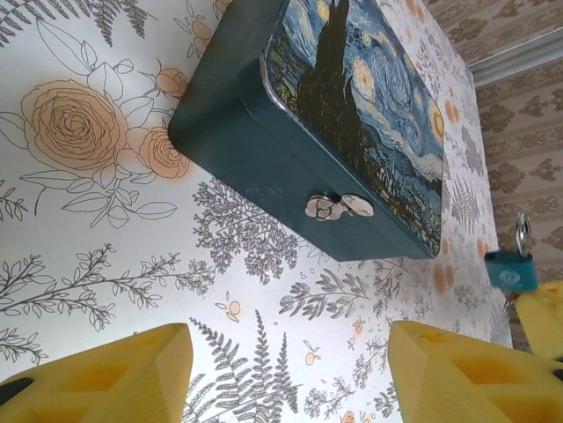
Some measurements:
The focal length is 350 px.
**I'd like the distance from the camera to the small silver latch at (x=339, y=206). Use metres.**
Close to 0.189m.

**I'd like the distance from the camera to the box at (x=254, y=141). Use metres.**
Close to 0.155m.

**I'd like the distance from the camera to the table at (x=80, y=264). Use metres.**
Close to 0.140m.

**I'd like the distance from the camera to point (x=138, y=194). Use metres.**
Close to 0.162m.

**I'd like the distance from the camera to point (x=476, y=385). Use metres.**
Close to 0.058m.

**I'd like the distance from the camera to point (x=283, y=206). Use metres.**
Close to 0.213m.

